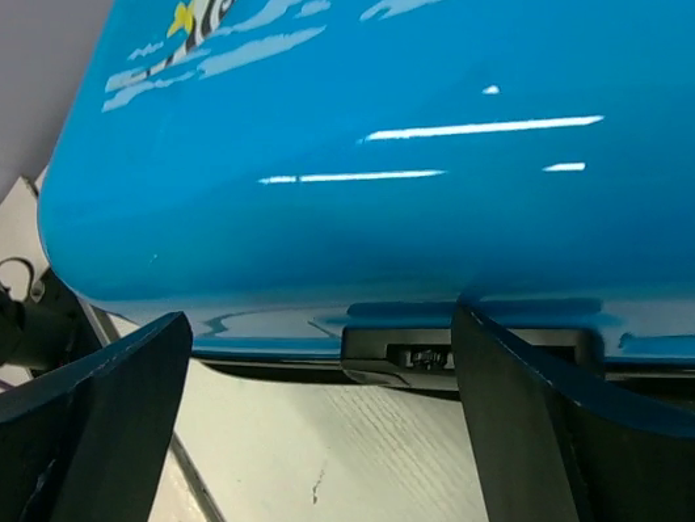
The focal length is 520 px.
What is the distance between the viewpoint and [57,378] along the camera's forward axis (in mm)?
95

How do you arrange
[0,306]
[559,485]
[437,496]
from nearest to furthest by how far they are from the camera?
[559,485] → [437,496] → [0,306]

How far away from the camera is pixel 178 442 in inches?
16.88

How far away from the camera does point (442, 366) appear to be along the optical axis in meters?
0.17

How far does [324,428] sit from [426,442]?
0.08 m

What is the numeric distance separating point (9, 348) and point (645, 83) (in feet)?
1.71

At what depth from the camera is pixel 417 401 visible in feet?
1.13

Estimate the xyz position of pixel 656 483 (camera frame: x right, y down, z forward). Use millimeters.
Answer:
(33, 24, 55)

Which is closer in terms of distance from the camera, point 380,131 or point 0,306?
point 380,131

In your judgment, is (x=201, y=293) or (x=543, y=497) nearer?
(x=543, y=497)

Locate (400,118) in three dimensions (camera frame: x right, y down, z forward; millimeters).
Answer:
(14, -37, 136)

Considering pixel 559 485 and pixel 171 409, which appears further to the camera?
pixel 171 409

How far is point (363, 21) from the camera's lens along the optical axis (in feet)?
0.51

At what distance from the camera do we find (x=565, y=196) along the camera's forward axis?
12.0cm

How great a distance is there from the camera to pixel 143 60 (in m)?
0.21

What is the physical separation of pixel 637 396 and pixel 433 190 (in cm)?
6.6

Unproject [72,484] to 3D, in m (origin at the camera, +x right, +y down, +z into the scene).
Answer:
(-0.045, 0.037, 0.084)

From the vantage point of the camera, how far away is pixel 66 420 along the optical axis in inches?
3.22

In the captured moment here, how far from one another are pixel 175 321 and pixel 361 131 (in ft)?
0.23

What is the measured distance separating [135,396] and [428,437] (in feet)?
0.85

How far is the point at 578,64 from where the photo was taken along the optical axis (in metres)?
0.12

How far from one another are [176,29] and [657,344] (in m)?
0.21

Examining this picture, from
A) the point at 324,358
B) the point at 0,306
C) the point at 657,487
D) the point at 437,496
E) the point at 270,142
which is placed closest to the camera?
the point at 657,487
